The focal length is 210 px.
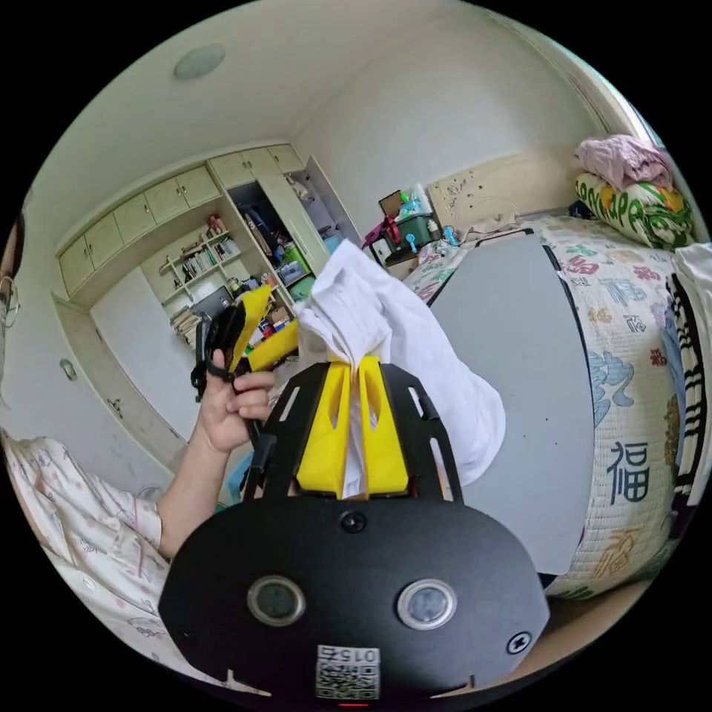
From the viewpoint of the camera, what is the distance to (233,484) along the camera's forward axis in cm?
146.8

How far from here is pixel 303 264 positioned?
4294 mm

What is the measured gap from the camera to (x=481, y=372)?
23.50 inches

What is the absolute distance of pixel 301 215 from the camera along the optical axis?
158.73 inches

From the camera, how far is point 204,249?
3.636m

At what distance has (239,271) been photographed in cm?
426.1
